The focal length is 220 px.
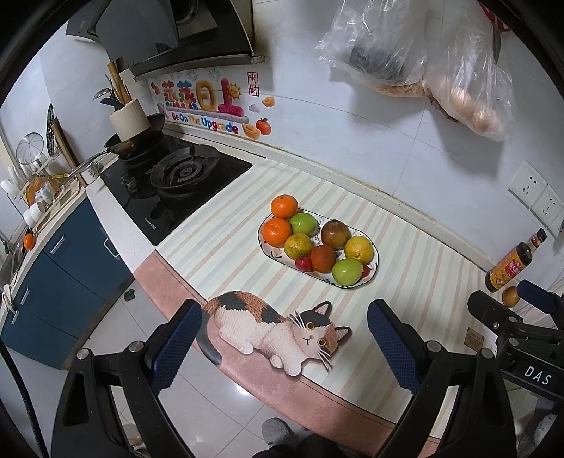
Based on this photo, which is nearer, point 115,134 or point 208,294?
point 208,294

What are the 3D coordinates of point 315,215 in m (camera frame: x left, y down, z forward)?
(-0.077, -0.059, 0.518)

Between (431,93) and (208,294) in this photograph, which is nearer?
(431,93)

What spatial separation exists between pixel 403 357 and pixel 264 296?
377 millimetres

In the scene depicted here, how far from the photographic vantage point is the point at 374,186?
553 millimetres

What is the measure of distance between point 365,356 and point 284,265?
0.257 metres

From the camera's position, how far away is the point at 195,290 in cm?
43.4

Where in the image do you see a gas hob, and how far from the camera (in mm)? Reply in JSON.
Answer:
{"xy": [176, 183], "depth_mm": 607}

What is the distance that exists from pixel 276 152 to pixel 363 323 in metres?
0.563

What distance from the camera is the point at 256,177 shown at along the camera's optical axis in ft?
2.121

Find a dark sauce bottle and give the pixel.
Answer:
[513, 262]

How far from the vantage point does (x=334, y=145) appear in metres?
0.536

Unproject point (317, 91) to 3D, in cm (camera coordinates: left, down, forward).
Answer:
(-8.4, -36.6, 44.0)

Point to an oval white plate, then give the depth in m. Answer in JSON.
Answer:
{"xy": [374, 251], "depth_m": 0.456}

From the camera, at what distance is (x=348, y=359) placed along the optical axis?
34.7cm

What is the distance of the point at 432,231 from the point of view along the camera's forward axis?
1.642ft

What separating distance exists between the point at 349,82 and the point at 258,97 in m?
0.294

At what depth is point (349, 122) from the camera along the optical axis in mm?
459

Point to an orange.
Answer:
(29, 240)

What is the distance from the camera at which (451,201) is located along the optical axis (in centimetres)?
41.7
